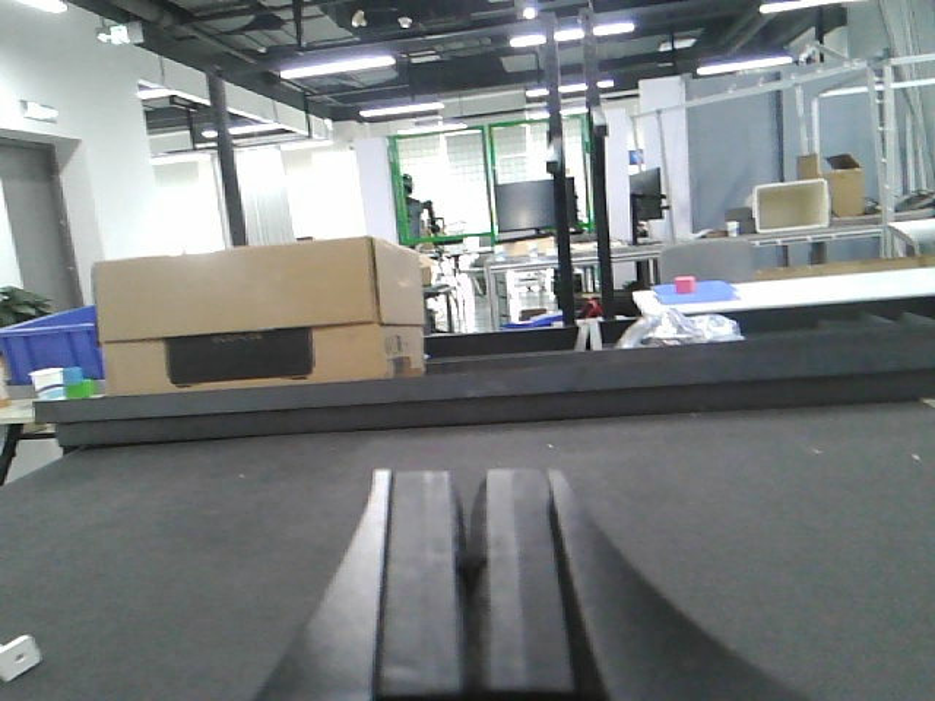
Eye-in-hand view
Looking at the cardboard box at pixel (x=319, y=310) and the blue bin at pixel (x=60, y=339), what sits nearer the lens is the cardboard box.
